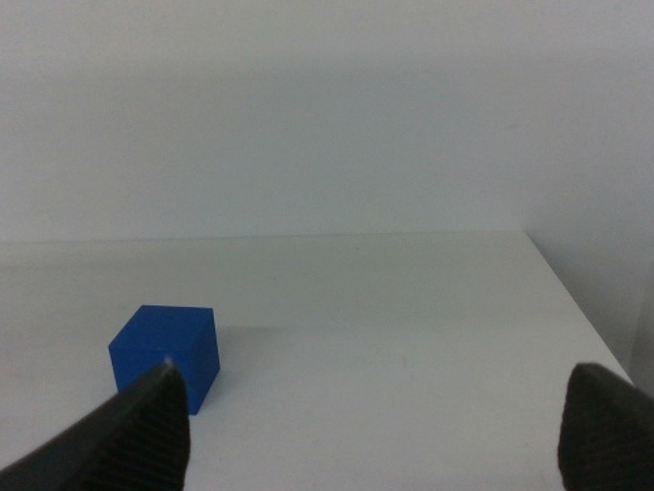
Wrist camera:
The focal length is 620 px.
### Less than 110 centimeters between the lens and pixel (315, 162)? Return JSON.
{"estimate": true}

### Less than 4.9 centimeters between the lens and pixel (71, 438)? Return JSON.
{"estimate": false}

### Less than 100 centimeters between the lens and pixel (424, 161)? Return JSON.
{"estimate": true}

